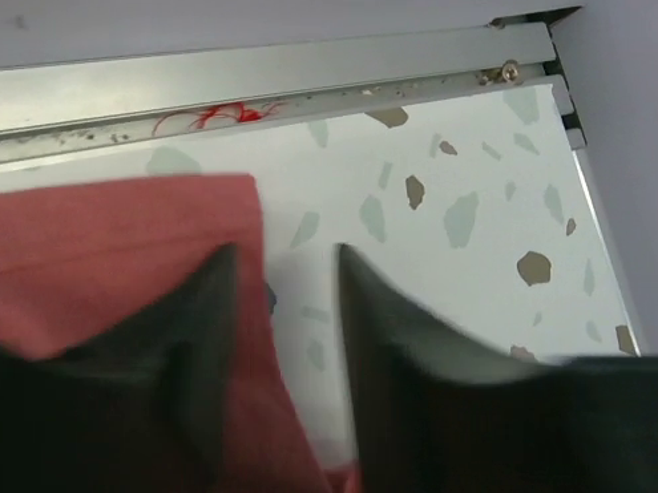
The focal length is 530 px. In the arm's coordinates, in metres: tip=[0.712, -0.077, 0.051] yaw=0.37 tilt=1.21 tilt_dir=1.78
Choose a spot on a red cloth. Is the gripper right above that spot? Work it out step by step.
Red cloth: pixel (35, 270)
Going straight down, the gripper lands at: (266, 266)
Offset right in the picture: about -0.065 m
Offset up in the picture: about -0.007 m
Picture right, in the arm's axes = (cos(yaw), sin(yaw)) = (cos(0.37), sin(0.37)) = (0.932, 0.362)
Picture up, in the arm's axes = (-sin(yaw), cos(yaw)) = (-0.362, 0.932)
Move = offset right * picture right + offset up * picture up = -0.065 * (0.932, 0.362) + (-0.007) * (-0.362, 0.932) = (-0.058, -0.030) m
Target = tip + move = (0.712, -0.077) + (-0.058, -0.030) = (0.654, -0.107) m
Length of the move = sqrt((-0.058)^2 + (-0.030)^2) = 0.065 m
Lined up (within 0.02 m)? 0.065 >= 0.02, so no
